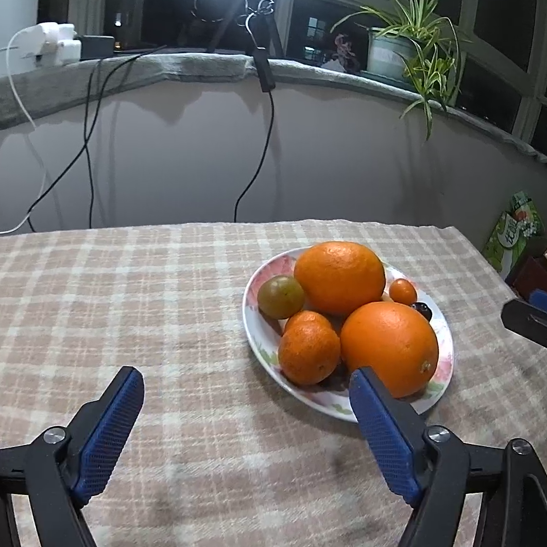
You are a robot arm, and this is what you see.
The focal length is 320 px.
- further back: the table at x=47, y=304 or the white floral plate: the table
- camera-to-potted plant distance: 0.40 m
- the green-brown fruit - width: 0.03 m
